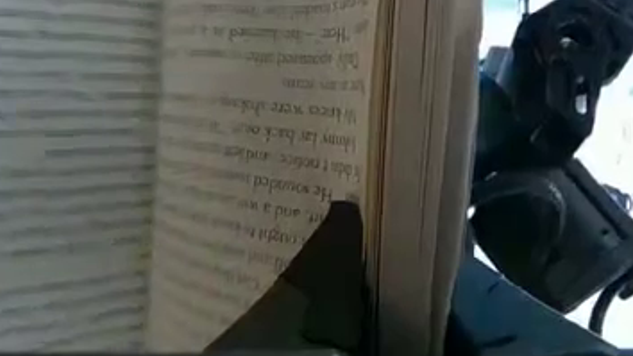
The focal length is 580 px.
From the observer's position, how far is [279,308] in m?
0.068

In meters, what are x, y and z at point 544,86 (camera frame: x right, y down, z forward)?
(0.117, -0.047, 0.293)

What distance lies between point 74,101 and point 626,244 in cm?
25.5

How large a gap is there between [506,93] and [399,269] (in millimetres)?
256

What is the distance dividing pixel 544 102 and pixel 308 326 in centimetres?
26.3

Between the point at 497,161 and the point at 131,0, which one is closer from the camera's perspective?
the point at 131,0

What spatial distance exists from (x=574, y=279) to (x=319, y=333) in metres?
0.243

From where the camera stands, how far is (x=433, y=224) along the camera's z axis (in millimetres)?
72

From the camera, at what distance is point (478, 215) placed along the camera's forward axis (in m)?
0.294

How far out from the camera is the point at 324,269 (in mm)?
78

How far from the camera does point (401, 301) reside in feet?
0.236

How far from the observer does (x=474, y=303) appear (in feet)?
0.226

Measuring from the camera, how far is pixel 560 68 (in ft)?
0.959

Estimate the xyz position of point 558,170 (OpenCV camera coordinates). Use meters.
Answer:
(0.124, -0.004, 0.294)

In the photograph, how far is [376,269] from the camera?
7.4 centimetres

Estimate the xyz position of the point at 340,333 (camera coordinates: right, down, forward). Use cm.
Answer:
(0.3, 1.6, 6.2)

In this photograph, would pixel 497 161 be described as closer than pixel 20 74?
No

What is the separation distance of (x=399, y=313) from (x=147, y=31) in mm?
155

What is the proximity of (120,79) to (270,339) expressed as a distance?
15.6cm

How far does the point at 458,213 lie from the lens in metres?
0.073
